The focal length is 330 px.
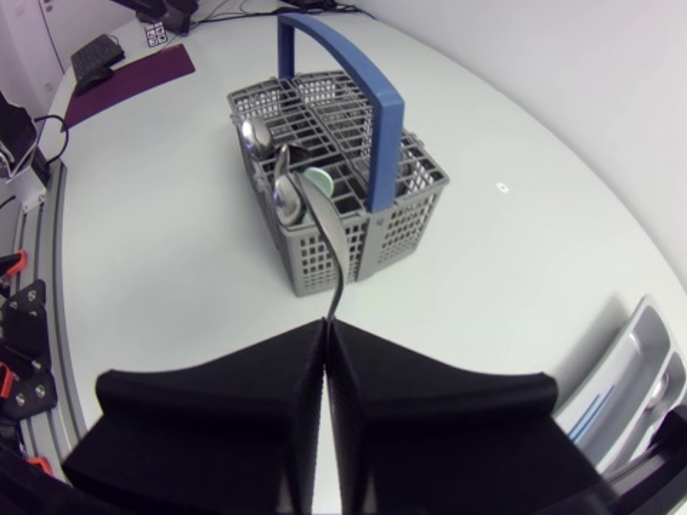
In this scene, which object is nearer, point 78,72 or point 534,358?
point 534,358

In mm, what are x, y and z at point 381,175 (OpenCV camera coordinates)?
(25, -54, 210)

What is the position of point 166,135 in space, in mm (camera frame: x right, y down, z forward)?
(-296, -203, 460)

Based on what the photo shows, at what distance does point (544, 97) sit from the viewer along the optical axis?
524 millimetres

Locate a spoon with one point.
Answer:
(337, 259)

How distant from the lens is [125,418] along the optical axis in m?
0.037

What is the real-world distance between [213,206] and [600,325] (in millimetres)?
530

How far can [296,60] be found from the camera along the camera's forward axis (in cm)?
60.8

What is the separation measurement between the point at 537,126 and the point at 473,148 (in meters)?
0.216

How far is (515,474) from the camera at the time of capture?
3.0 cm

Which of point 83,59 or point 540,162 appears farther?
point 83,59

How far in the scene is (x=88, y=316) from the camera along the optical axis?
293mm

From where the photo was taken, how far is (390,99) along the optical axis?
0.560 feet

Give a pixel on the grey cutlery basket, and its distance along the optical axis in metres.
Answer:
(387, 215), 0.251 metres

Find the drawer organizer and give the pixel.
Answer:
(639, 375)

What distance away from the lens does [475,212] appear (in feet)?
1.329

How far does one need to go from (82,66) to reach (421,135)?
3.381ft

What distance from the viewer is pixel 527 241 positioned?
1.264 ft

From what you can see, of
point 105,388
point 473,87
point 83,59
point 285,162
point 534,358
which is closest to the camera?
point 105,388

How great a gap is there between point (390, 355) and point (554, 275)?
396mm
